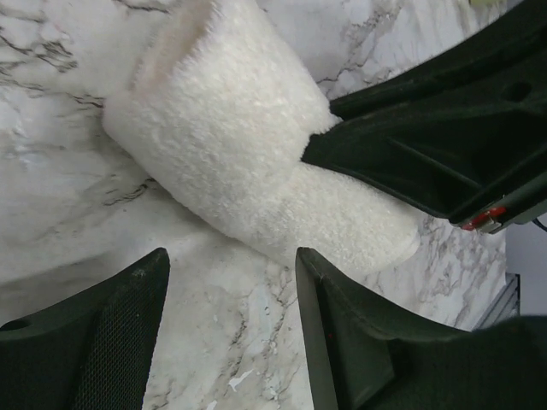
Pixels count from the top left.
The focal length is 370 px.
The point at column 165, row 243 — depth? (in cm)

The point at column 165, row 243 sits about 17.4 cm away.

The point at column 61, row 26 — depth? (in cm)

The point at column 61, row 26 sits about 13.6 cm away.

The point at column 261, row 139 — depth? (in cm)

The point at column 261, row 139 sits about 13.2 cm away.

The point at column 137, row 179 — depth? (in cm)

The point at column 137, row 179 sits about 16.1 cm away.

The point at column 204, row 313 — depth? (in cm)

The point at column 204, row 313 sits about 19.3 cm away.

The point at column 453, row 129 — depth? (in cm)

The point at column 453, row 129 sits about 15.6 cm away.

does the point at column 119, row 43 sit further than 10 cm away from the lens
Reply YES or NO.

YES.

